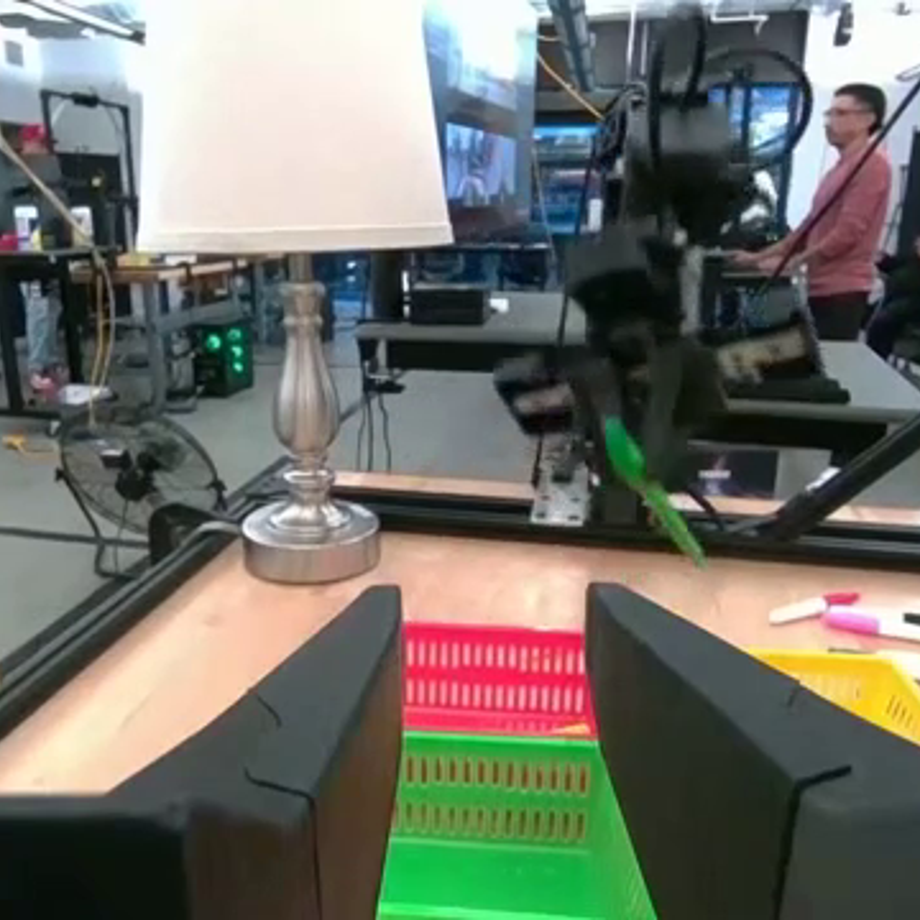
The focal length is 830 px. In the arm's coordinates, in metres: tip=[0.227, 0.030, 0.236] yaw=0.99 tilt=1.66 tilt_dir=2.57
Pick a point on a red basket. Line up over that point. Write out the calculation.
Red basket: pixel (494, 675)
Going straight down, the gripper lands: below the picture
Gap right in the picture ≈ 0.042 m
Gap up in the picture ≈ 0.383 m
Picture right, in the arm's axes = (cos(yaw), sin(yaw)) = (cos(0.99), sin(0.99)) = (0.549, 0.836)
Picture up, in the arm's axes = (-sin(yaw), cos(yaw)) = (-0.836, 0.549)
Move = gap right × picture right + gap up × picture up = 0.042 × (0.549, 0.836) + 0.383 × (-0.836, 0.549) = (-0.297, 0.245) m
Target = tip + move = (0.227, 0.030) + (-0.297, 0.245) = (-0.070, 0.275) m
Distance to move = √((-0.297)² + 0.245²) = 0.385 m
Already lined up (within 0.02 m)? 0.385 ≥ 0.02, so no
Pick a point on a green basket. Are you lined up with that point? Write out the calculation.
Green basket: pixel (512, 847)
Going straight down, the gripper lands: below the picture
Gap right in the picture ≈ 0.039 m
Gap up in the picture ≈ 0.248 m
Picture right, in the arm's axes = (cos(yaw), sin(yaw)) = (cos(0.99), sin(0.99)) = (0.549, 0.836)
Picture up, in the arm's axes = (-sin(yaw), cos(yaw)) = (-0.836, 0.549)
Move = gap right × picture right + gap up × picture up = 0.039 × (0.549, 0.836) + 0.248 × (-0.836, 0.549) = (-0.186, 0.169) m
Target = tip + move = (0.227, 0.030) + (-0.186, 0.169) = (0.041, 0.199) m
Distance to move = √((-0.186)² + 0.169²) = 0.251 m
Lined up (within 0.02 m)? 0.251 ≥ 0.02, so no
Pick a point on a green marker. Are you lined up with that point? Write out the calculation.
Green marker: pixel (624, 456)
Going straight down, the gripper lands: below the picture
Gap right in the picture ≈ 0.111 m
Gap up in the picture ≈ 0.362 m
Picture right, in the arm's axes = (cos(yaw), sin(yaw)) = (cos(0.99), sin(0.99)) = (0.549, 0.836)
Picture up, in the arm's axes = (-sin(yaw), cos(yaw)) = (-0.836, 0.549)
Move = gap right × picture right + gap up × picture up = 0.111 × (0.549, 0.836) + 0.362 × (-0.836, 0.549) = (-0.242, 0.292) m
Target = tip + move = (0.227, 0.030) + (-0.242, 0.292) = (-0.015, 0.322) m
Distance to move = √((-0.242)² + 0.292²) = 0.379 m
Lined up (within 0.02 m)? 0.379 ≥ 0.02, so no
